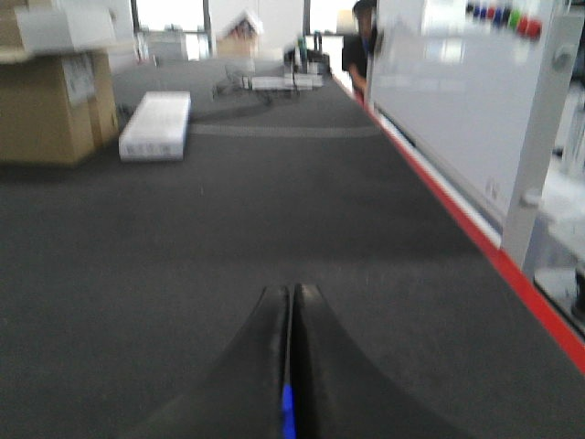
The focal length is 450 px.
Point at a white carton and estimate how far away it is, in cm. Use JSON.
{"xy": [155, 133], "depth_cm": 109.4}
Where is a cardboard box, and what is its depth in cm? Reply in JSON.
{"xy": [46, 130], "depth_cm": 96.0}
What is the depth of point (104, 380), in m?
0.434
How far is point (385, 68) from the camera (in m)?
1.537
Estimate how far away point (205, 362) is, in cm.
45.8
